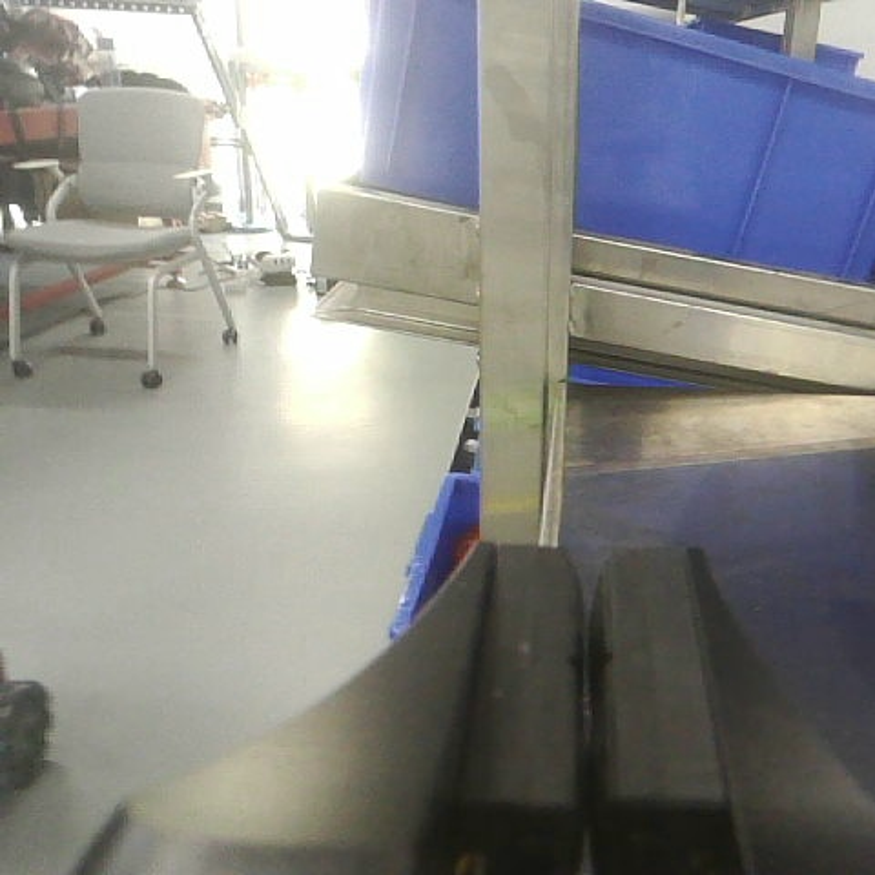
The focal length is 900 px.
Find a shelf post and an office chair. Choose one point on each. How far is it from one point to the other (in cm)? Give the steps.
Shelf post: pixel (529, 256), depth ≈ 59.2 cm
Office chair: pixel (128, 183), depth ≈ 260.6 cm
Difference in the image plane ≈ 132.1 cm
Depth difference = 260.6 - 59.2 = 201.4 cm
Total distance = √(difference in the image plane² + depth difference²) = √(132.1² + 201.4²) = 240.9 cm
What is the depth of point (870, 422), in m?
0.597
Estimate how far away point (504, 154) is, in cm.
57.1
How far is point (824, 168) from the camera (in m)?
0.712
